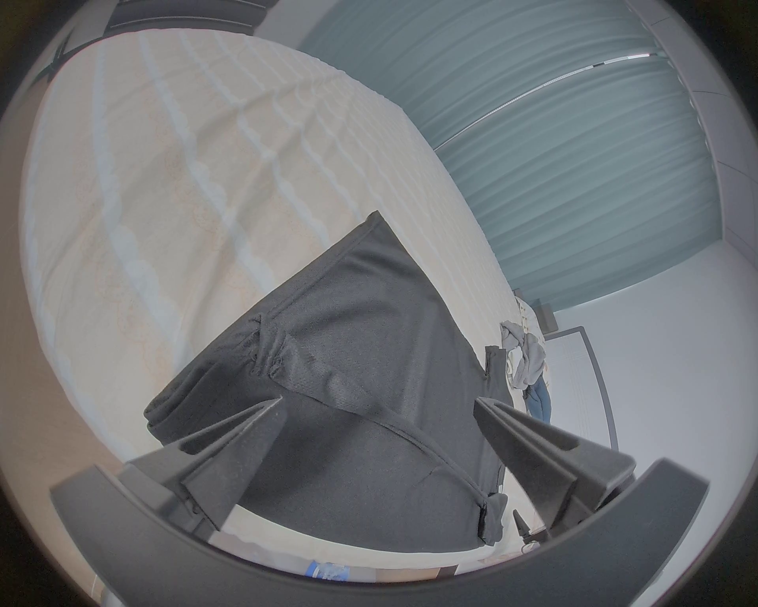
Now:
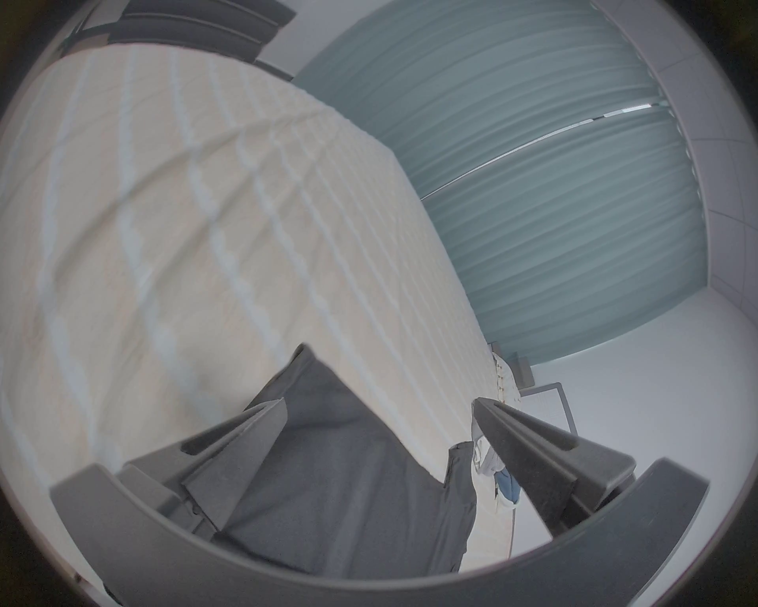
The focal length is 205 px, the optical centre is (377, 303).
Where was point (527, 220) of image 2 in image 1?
[538, 165]
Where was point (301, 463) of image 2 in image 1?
[382, 288]
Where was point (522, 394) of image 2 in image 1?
[547, 338]
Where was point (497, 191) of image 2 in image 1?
[506, 138]
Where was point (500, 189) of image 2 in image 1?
[508, 136]
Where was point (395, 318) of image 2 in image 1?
[429, 226]
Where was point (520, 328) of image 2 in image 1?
[540, 274]
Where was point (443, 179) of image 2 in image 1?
[453, 131]
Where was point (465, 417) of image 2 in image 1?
[495, 329]
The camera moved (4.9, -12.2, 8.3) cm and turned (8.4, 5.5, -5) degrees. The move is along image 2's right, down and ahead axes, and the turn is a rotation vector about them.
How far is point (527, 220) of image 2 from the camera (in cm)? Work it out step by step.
In image 1: (538, 165)
Lens distortion: too large to triangulate
Estimated depth: about 115.2 cm
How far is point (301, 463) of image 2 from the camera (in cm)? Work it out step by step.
In image 1: (382, 288)
Lens distortion: too large to triangulate
Estimated depth: about 14.4 cm
